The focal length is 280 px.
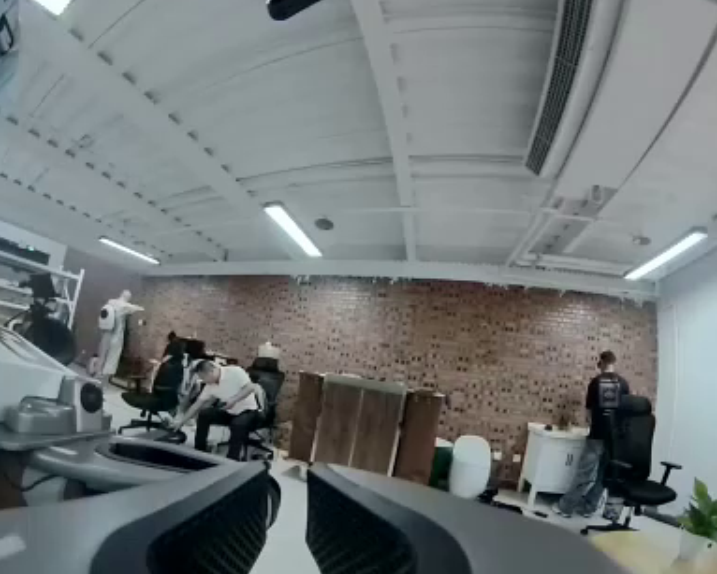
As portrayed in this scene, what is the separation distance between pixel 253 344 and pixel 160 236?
2568 millimetres

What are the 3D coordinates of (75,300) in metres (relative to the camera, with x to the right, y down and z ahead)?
(-4.339, 0.024, 3.040)

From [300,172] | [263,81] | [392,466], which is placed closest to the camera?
[263,81]

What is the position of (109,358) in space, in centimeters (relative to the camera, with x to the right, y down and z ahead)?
(-417.7, 109.5, 349.1)

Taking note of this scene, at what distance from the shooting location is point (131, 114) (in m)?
1.72

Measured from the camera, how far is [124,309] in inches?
148.33

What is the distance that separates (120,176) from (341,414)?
3.68m

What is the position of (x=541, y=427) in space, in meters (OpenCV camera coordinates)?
(2.230, 1.519, 2.926)

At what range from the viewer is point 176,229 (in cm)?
387.5

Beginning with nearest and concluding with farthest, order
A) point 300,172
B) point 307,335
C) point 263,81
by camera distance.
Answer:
1. point 263,81
2. point 300,172
3. point 307,335

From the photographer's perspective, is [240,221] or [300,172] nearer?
[300,172]

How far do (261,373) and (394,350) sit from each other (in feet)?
5.75

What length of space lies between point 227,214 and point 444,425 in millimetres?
3926

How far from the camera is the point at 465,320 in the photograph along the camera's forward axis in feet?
12.02

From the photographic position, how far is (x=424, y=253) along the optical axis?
4.12 metres

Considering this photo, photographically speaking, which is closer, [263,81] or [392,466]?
[263,81]

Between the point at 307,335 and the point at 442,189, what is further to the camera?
the point at 307,335

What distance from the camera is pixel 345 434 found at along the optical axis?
2.35 metres

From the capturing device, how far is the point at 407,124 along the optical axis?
2.12 meters

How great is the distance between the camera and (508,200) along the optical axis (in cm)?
283.4

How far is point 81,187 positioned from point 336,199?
339.9 centimetres

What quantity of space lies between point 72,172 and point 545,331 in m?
6.22

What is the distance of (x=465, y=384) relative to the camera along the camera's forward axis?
340.9 cm
